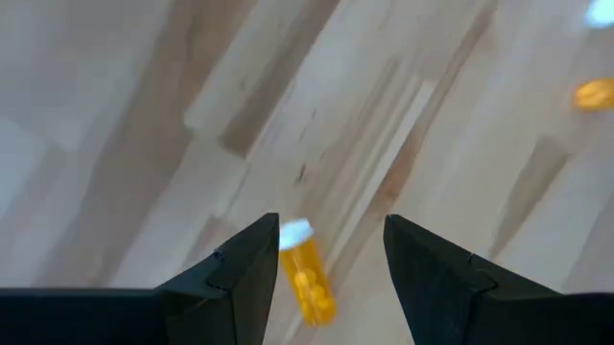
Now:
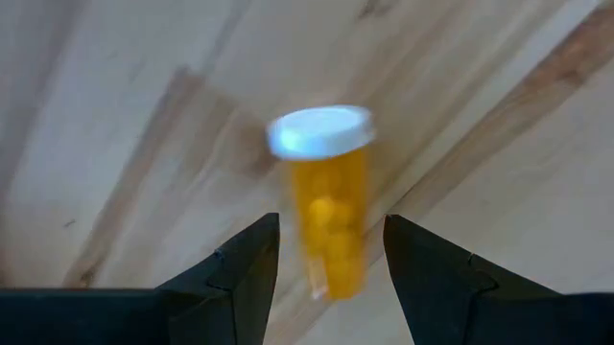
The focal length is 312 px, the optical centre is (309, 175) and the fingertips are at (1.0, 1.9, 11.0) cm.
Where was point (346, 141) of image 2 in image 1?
[304, 233]
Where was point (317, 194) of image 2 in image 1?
[297, 267]
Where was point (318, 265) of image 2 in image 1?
[305, 308]
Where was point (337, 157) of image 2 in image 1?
[302, 243]
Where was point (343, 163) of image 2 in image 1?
[306, 246]
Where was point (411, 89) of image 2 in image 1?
[325, 209]
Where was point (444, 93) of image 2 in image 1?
[340, 209]
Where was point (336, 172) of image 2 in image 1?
[305, 252]
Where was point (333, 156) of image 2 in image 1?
[300, 243]
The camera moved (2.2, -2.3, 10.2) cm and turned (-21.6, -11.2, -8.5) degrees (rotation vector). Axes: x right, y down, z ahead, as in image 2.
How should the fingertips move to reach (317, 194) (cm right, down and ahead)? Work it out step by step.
Same point in image 1: (297, 267)
Lens distortion: small
Without the rotation = (297, 267) rotated by (21.6, 11.2, 8.5) degrees = (354, 149)
Parallax in y = 149 - 194 = -45 px
Pixels from centre = 149 - 175 = -26 px
Depth = (focal length * move down - pixels from centre * move ahead) / parallax = (312 * (-2.3) - (-26) * 10.2) / (-45) = (-717.6 - (-265.2)) / (-45) = -452.4 / (-45) = 10.1 cm
Right of the camera = (x - centre x) * depth / focal length = (317 - 309) * 10.1 / 312 = 0.3 cm
Down from the camera = (y - centre y) * depth / focal length = (194 - 175) * 10.1 / 312 = 0.6 cm
From the fingertips = (right, down, depth) - fingertips = (0.3, 0.6, 10.1) - (1.0, 1.9, 11.0) = (-0.7, -1.3, -0.9) cm
Between the fingers? maybe
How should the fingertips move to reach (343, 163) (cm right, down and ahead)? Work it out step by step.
Same point in image 1: (306, 246)
Lens distortion: small, but there's too little parallax to triangulate reliably
Estimated depth ~ 9.8 cm
Right of the camera = (x - centre x) * depth / focal length = (343 - 309) * 9.8 / 312 = 1.1 cm
Down from the camera = (y - centre y) * depth / focal length = (163 - 175) * 9.8 / 312 = -0.4 cm
From the fingertips = (right, down, depth) - fingertips = (1.1, -0.4, 9.8) - (1.0, 1.9, 11.0) = (0.1, -2.3, -1.2) cm
Between the fingers? no
